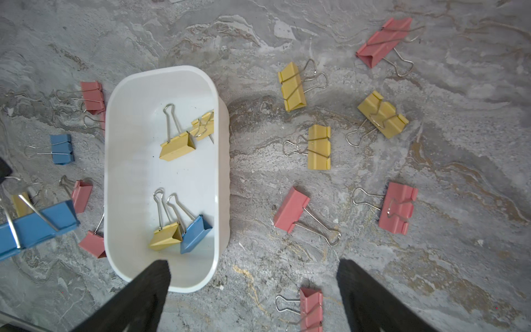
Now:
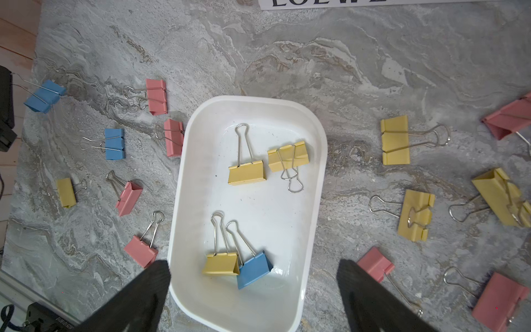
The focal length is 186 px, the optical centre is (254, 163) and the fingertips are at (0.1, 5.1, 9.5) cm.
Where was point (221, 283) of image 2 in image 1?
[168, 253]
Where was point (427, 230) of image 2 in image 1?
[329, 159]
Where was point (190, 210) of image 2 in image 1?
[127, 192]
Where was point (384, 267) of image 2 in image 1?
[301, 202]
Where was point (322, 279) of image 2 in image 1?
[255, 228]
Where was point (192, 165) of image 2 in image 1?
[119, 148]
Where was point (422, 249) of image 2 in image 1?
[331, 179]
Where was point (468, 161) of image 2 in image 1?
[353, 92]
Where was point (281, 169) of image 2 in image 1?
[205, 135]
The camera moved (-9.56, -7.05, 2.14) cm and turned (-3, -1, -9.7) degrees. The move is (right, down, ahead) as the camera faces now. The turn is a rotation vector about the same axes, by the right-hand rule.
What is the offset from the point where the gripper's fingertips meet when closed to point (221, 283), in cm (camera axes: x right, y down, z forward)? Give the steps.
In image 1: (168, 253)
Lens distortion: small
Corrected for the turn = (168, 253) rotated by (3, 1, 9.7) degrees = (161, 226)
Parallax in x = 161 − 221 = -60 px
Pixels from centre = 161 − 254 = -93 px
Depth = (focal length × move right − pixels from centre × move ahead) ÷ parallax = (186 × (-9.56) − (-93) × 2.14) ÷ (-60) = (-1778.16 − (-199.02)) ÷ (-60) = -1579.14 ÷ (-60) = 26.3 cm
Right of the camera ≈ -4.7 cm
Down from the camera ≈ 15.9 cm
Offset = (right, down, depth) − fingertips = (-4.7, 15.9, 26.3) − (0.1, 5.1, 9.5) = (-4.8, 10.8, 16.8) cm
Between the fingers? no
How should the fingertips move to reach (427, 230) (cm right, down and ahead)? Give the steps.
In image 1: (329, 159)
Lens distortion: small
Corrected for the turn = (329, 159) rotated by (3, 1, 9.7) degrees = (333, 162)
Parallax in x = 333 − 427 = -94 px
Pixels from centre = 333 − 254 = 79 px
Depth = (focal length × move right − pixels from centre × move ahead) ÷ parallax = (186 × (-9.56) − 79 × 2.14) ÷ (-94) = (-1778.16 − 169.06) ÷ (-94) = -1947.22 ÷ (-94) = 20.7 cm
Right of the camera ≈ 19.3 cm
Down from the camera ≈ 7.0 cm
Offset = (right, down, depth) − fingertips = (19.3, 7.0, 20.7) − (0.1, 5.1, 9.5) = (19.2, 1.9, 11.2) cm
Between the fingers? no
